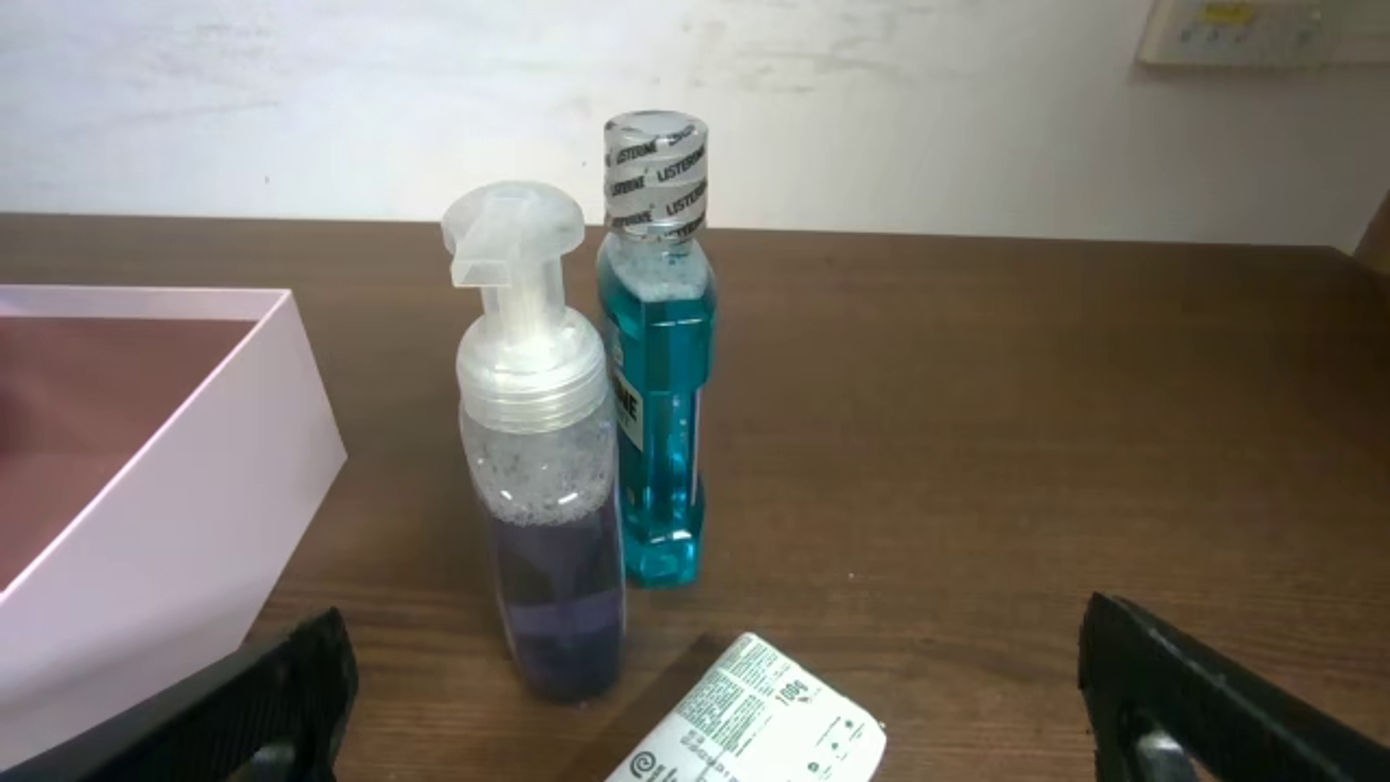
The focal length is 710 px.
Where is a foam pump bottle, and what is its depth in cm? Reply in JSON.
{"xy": [533, 379], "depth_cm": 18.2}
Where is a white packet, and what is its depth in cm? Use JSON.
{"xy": [761, 726], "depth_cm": 20.7}
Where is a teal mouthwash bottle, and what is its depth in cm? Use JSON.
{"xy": [654, 263], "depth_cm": 21.4}
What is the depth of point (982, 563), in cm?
30.2
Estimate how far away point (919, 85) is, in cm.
53.8
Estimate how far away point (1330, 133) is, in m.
0.557
